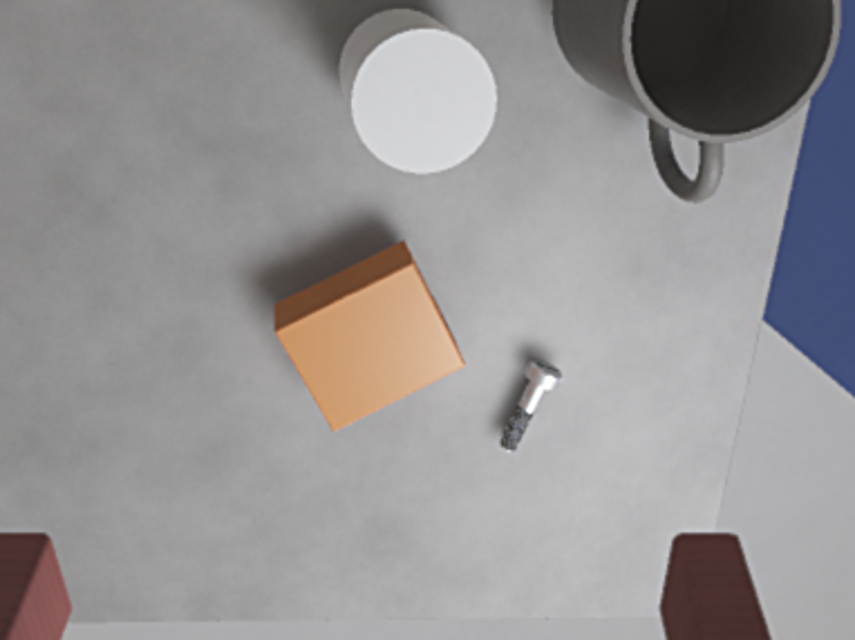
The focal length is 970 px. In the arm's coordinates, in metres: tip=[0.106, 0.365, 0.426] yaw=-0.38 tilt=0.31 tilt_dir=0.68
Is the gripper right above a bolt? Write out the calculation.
Bolt: pixel (529, 399)
Where the gripper would land: (304, 112)
Gap right in the image ≈ 0.109 m
Gap up in the image ≈ -0.150 m
Image right, in the arm's axes = (cos(yaw), sin(yaw)) = (cos(-0.38), sin(-0.38)) = (0.929, -0.371)
Image up, in the arm's axes = (-sin(yaw), cos(yaw)) = (0.371, 0.929)
Move = gap right × image right + gap up × image up = 0.109 × (0.929, -0.371) + (-0.150) × (0.371, 0.929) = (0.046, -0.180) m
Goal = tip + move = (0.106, 0.365) + (0.046, -0.180) = (0.152, 0.185) m
Length of the move = √(0.046² + (-0.180)²) = 0.186 m
Lined up (within 0.02 m)? 0.186 ≥ 0.02, so no
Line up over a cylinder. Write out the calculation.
Cylinder: pixel (417, 90)
Where the gripper would land: (304, 112)
Gap right in the image ≈ 0.042 m
Gap up in the image ≈ 0.023 m
Image right, in the arm's axes = (cos(yaw), sin(yaw)) = (cos(-0.38), sin(-0.38)) = (0.929, -0.371)
Image up, in the arm's axes = (-sin(yaw), cos(yaw)) = (0.371, 0.929)
Move = gap right × image right + gap up × image up = 0.042 × (0.929, -0.371) + 0.023 × (0.371, 0.929) = (0.048, 0.006) m
Goal = tip + move = (0.106, 0.365) + (0.048, 0.006) = (0.154, 0.371) m
Length of the move = √(0.048² + 0.006²) = 0.048 m
Lined up to begin with (within 0.02 m)? 0.048 ≥ 0.02, so no
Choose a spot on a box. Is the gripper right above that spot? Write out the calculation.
Box: pixel (368, 336)
Where the gripper would land: (304, 112)
Gap right in the image ≈ 0.025 m
Gap up in the image ≈ -0.101 m
Image right, in the arm's axes = (cos(yaw), sin(yaw)) = (cos(-0.38), sin(-0.38)) = (0.929, -0.371)
Image up, in the arm's axes = (-sin(yaw), cos(yaw)) = (0.371, 0.929)
Move = gap right × image right + gap up × image up = 0.025 × (0.929, -0.371) + (-0.101) × (0.371, 0.929) = (-0.014, -0.103) m
Goal = tip + move = (0.106, 0.365) + (-0.014, -0.103) = (0.092, 0.262) m
Length of the move = √((-0.014)² + (-0.103)²) = 0.104 m
Lined up (within 0.02 m)? 0.104 ≥ 0.02, so no
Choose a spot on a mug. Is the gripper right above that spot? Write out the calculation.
Mug: pixel (699, 27)
Where the gripper would land: (304, 112)
Gap right in the image ≈ 0.191 m
Gap up in the image ≈ 0.036 m
Image right, in the arm's axes = (cos(yaw), sin(yaw)) = (cos(-0.38), sin(-0.38)) = (0.929, -0.371)
Image up, in the arm's axes = (-sin(yaw), cos(yaw)) = (0.371, 0.929)
Move = gap right × image right + gap up × image up = 0.191 × (0.929, -0.371) + 0.036 × (0.371, 0.929) = (0.191, -0.037) m
Goal = tip + move = (0.106, 0.365) + (0.191, -0.037) = (0.297, 0.328) m
Length of the move = √(0.191² + (-0.037)²) = 0.195 m
Lined up (within 0.02 m)? 0.195 ≥ 0.02, so no
